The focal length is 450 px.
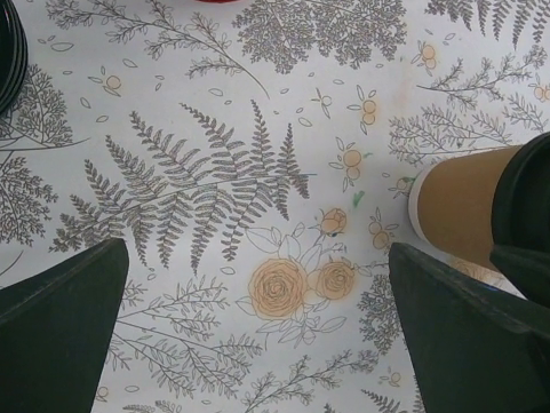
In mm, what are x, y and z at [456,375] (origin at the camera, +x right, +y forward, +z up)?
(41, 101, -38)

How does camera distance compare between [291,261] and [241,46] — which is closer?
[241,46]

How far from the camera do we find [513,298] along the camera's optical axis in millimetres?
98

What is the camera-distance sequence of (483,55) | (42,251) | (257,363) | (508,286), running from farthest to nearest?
(508,286), (483,55), (257,363), (42,251)

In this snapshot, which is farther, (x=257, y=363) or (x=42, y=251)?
(x=257, y=363)

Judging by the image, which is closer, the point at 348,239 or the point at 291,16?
the point at 291,16

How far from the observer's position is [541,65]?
348mm

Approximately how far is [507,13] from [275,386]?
1.036 feet

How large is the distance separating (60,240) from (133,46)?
117 millimetres

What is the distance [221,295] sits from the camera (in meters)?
0.279

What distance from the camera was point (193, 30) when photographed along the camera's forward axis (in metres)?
0.260

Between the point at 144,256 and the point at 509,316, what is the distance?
0.214 m

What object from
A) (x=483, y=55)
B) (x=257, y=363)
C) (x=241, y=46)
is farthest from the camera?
(x=483, y=55)

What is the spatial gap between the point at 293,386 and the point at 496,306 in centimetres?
23.4

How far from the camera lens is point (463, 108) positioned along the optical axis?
12.89 inches

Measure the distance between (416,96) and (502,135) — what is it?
0.081 meters

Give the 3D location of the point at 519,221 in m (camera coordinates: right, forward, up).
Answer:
(0.121, 0.224, -0.007)

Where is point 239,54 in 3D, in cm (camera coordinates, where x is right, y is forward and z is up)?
(-2.2, 27.0, 9.2)

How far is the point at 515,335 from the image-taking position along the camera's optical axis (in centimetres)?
7.8

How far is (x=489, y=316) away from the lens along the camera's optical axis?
87mm

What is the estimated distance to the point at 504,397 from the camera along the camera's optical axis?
0.267 ft

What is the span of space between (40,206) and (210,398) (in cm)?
15.6

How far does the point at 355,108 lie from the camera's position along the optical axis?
29.9 cm
